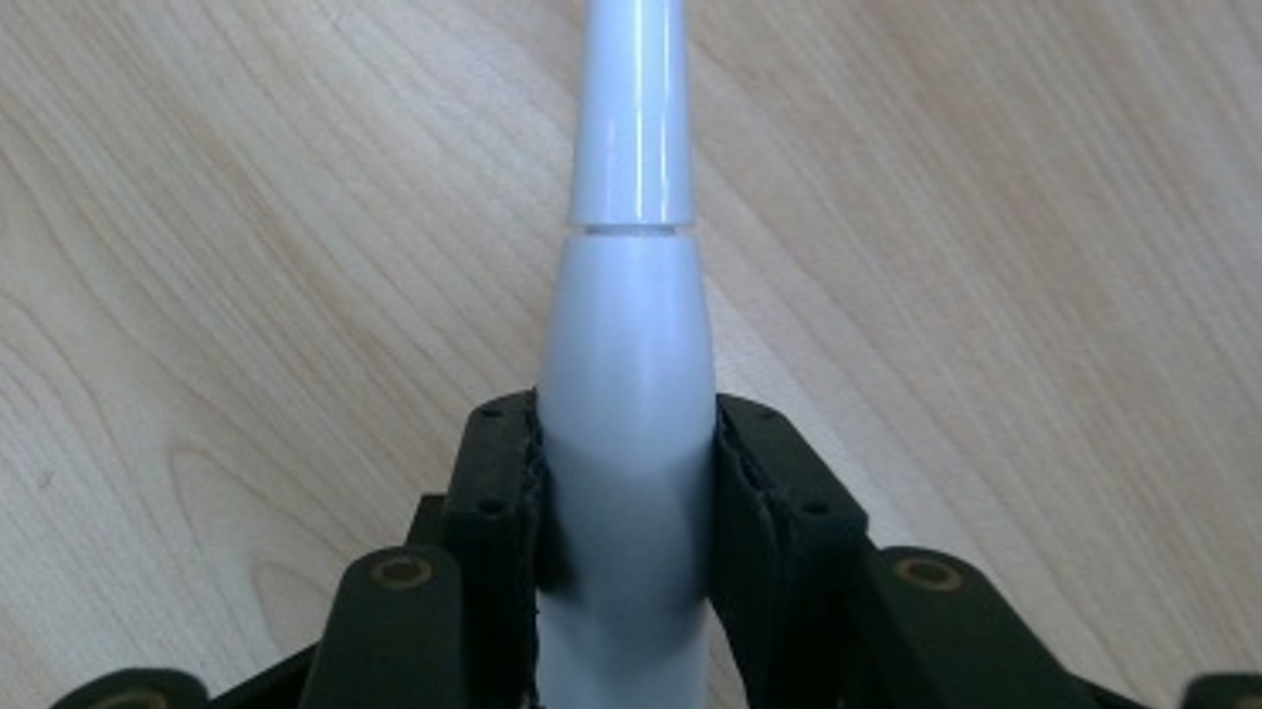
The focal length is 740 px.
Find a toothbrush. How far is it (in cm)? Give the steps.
Location: (625, 374)
Endpoints: (537, 406), (714, 408)
Apparent size = √((714 − 537)² + (408 − 406)²) = 177 px
True size ≈ 2.2 cm
Depth = focal length × true size ÷ apparent size = 740 × 2.2 ÷ 177 = 9.2 cm
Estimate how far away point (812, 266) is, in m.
0.14
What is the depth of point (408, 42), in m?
0.14
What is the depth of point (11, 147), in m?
0.14
